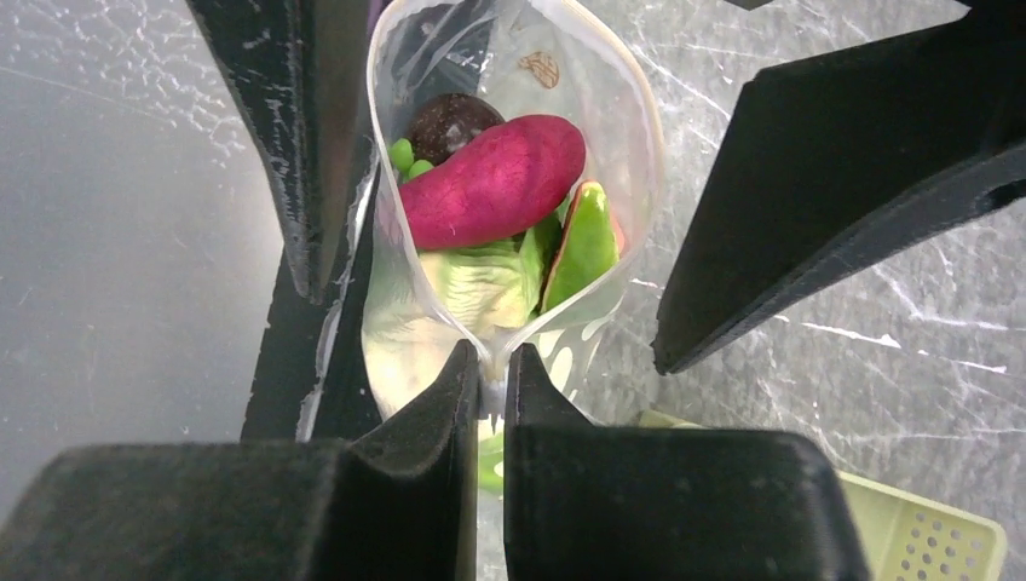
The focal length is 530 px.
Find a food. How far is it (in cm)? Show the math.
Position in the image: (500, 184)
Endpoints: (468, 144), (524, 229)
Size in pixels = √((524 − 468)² + (229 − 144)²) = 102 px
Actual size ≈ 4.7 cm
Depth = focal length × actual size / size in pixels = 530 × 4.7 / 102 = 24.4 cm
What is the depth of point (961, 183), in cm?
7.8
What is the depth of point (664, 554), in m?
0.029
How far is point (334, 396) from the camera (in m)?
0.424
